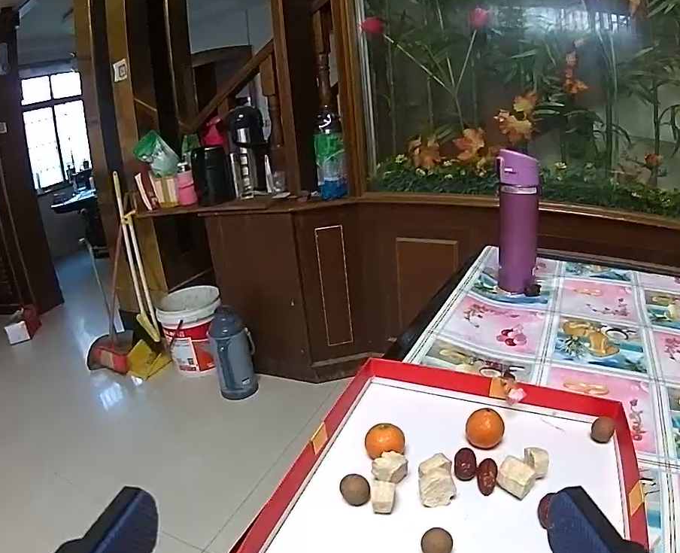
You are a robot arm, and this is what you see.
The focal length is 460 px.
(1) Could you estimate how far point (212, 291) is from the camera?
Solution: 201 centimeters
(2) Can you tell how much farther the camera is from point (679, 104) than from point (515, 319)?
Solution: 55 centimeters
(3) If you measured straight from point (174, 251) to point (220, 361) with a ruler, what would you get?
Solution: 71 centimeters
(4) Please estimate how far point (212, 291) lies from point (679, 104).
Solution: 199 centimeters
(5) How far are point (515, 319) and point (612, 393) from each other?
Solution: 20 centimeters
(6) At what distance from the camera does point (612, 393) appear?
Solution: 42 centimeters
(7) how far away is point (220, 361) from the camera in this shot
Solution: 174 centimeters
(8) Point (65, 253): less than 200 centimeters from camera?
Solution: no
